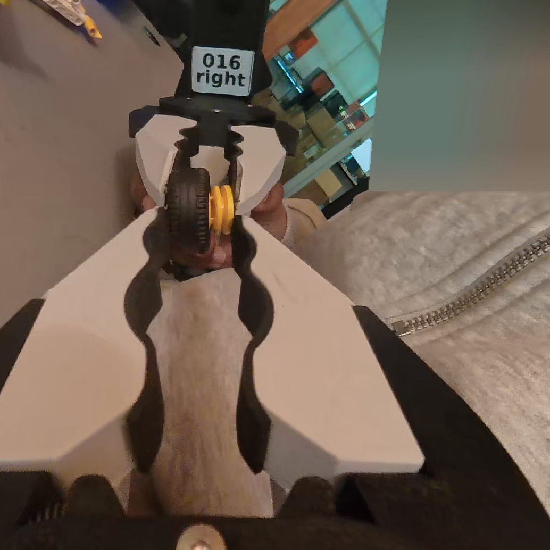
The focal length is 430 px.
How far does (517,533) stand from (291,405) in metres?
0.03

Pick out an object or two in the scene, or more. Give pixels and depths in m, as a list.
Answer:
- yellow hub (221,202): 0.146 m

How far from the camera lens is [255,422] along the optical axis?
75 millimetres

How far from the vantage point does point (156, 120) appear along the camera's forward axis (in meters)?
0.21

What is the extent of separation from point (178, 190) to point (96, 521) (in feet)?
0.35

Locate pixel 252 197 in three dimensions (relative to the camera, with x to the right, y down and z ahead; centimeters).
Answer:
(-1.1, -3.1, 16.5)

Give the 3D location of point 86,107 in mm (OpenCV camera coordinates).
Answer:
(-127, -112, 262)

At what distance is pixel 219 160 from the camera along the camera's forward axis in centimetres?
24.5

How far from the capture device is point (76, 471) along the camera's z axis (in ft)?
0.20

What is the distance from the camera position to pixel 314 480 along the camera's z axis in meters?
0.06

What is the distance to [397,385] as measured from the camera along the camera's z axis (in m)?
0.08

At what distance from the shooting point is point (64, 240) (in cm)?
17.1

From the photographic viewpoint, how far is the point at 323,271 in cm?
23.5
